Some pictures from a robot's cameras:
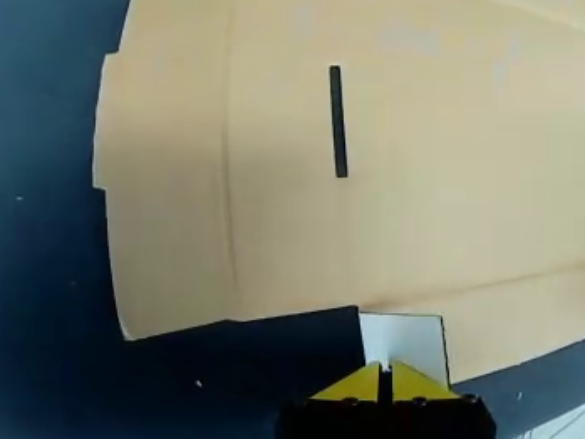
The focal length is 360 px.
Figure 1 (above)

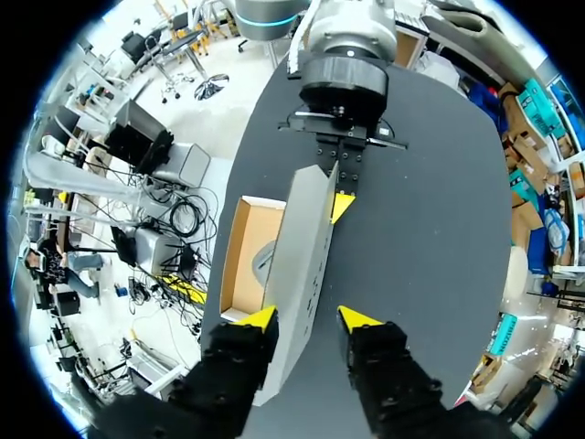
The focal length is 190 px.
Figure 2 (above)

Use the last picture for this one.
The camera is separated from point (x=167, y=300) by 106 cm.
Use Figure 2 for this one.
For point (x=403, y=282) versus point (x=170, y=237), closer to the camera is point (x=403, y=282).
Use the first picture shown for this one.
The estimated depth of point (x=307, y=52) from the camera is 13 cm.
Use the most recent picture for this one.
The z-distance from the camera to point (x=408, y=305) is 29 cm.
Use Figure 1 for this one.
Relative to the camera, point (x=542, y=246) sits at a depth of 13 cm.
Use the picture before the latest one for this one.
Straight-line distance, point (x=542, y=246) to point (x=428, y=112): 8 cm.
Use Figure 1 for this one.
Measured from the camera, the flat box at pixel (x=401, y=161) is 13 cm away.
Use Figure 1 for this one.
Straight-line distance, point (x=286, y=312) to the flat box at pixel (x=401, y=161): 7 cm.
